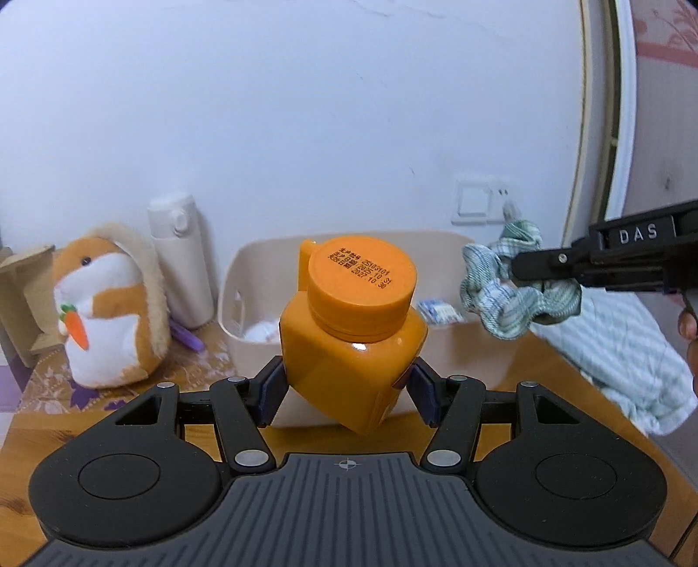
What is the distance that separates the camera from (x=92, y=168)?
320 mm

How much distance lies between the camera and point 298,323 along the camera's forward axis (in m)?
0.11

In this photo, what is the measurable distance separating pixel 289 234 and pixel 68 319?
0.33m

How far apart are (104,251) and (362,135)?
0.37m

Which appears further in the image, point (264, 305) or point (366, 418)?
point (264, 305)

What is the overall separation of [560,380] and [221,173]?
51.7cm

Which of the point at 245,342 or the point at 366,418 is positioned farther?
the point at 245,342

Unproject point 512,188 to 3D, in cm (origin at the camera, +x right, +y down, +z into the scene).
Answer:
(33.3, -19.7, 57.9)

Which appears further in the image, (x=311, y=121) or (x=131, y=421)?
(x=311, y=121)

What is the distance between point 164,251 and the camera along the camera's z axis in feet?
1.16

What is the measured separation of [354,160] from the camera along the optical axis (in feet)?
1.49

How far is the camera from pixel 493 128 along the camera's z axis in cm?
50.3

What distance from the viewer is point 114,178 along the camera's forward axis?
341 mm

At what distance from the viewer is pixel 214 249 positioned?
0.44 m

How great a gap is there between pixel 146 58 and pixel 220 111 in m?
0.14

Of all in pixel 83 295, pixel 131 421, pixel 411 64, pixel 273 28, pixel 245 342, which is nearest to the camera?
pixel 131 421

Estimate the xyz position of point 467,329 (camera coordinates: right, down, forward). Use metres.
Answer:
(0.092, 0.034, 0.240)

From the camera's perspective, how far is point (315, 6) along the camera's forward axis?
322mm

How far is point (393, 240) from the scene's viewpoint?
0.42 meters

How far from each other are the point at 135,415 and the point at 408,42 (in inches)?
20.98

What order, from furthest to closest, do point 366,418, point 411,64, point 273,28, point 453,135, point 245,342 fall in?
point 453,135 → point 411,64 → point 273,28 → point 245,342 → point 366,418

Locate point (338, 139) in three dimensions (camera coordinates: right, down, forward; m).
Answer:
(-0.014, -0.208, 0.431)

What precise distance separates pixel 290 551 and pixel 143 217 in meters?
0.46
